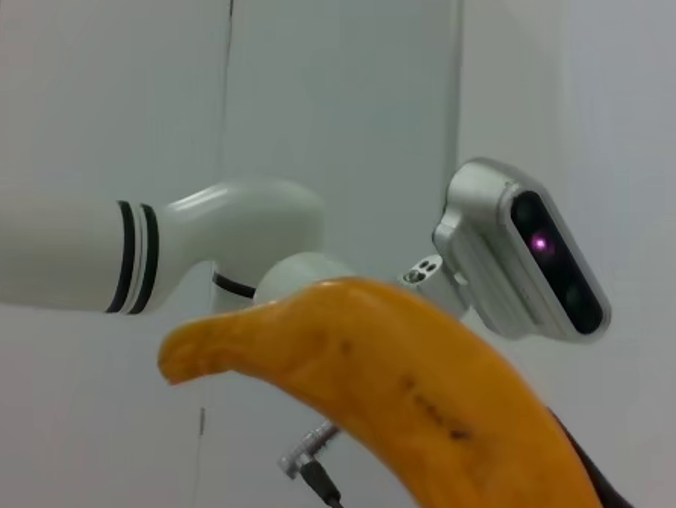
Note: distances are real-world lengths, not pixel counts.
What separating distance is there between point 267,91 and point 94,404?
52.4cm

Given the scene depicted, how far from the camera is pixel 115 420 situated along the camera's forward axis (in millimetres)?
1321

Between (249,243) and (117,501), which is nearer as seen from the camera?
(249,243)

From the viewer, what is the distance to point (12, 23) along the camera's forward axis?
4.404 feet

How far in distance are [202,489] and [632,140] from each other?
802 millimetres

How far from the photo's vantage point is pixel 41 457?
4.300 feet

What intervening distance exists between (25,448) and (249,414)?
1.040 ft

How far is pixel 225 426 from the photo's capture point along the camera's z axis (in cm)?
133.9

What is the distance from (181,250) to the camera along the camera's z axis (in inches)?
16.95

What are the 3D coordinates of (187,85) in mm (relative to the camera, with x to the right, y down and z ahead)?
(-226, -252, 1370)

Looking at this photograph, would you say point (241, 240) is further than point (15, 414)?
No

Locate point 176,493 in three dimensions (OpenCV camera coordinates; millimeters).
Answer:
(-232, 344, 1328)

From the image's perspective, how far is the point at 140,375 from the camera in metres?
1.329

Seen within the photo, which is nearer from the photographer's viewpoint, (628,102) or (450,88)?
(628,102)

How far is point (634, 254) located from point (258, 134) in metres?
0.689

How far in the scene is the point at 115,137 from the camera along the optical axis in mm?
1351

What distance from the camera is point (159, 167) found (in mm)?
1358

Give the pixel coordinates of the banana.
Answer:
(446, 435)
